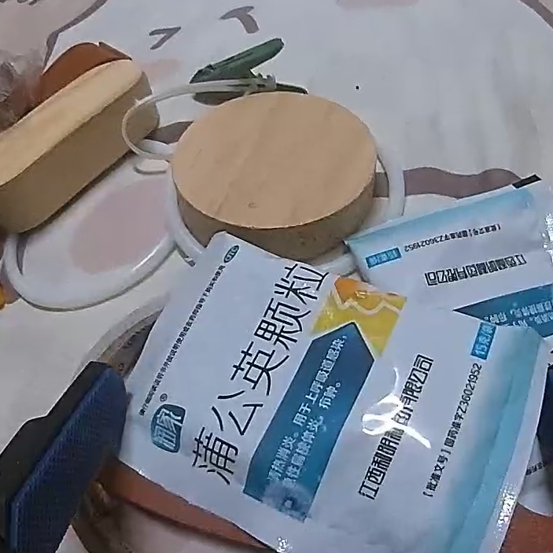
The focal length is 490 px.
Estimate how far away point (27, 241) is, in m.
0.159
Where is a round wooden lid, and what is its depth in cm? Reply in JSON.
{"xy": [277, 167], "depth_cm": 14.8}
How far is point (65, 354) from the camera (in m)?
0.129
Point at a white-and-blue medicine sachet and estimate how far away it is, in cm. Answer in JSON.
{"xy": [328, 396], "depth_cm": 9.8}
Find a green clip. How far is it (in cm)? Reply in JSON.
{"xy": [241, 65], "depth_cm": 18.0}
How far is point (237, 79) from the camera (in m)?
0.185
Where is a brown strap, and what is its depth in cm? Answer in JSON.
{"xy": [202, 514], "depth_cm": 8.9}
